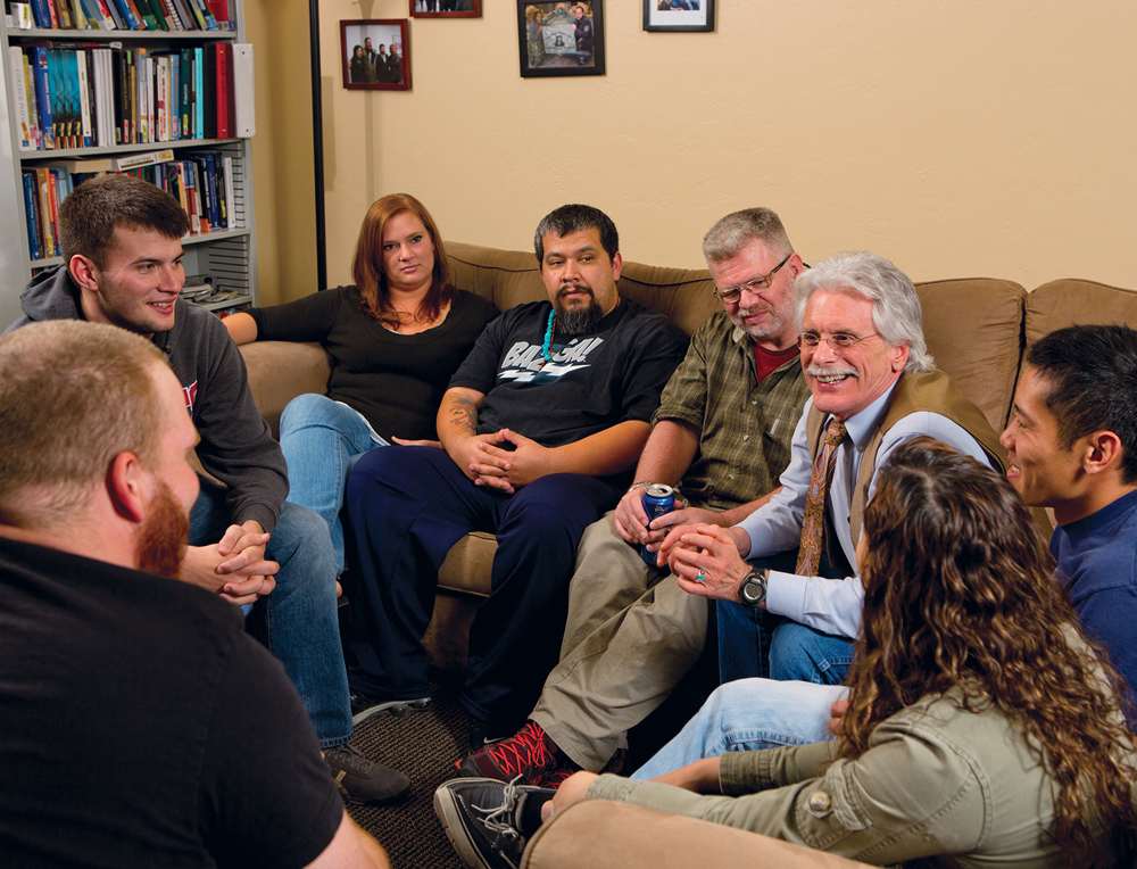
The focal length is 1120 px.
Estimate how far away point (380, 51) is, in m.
3.94
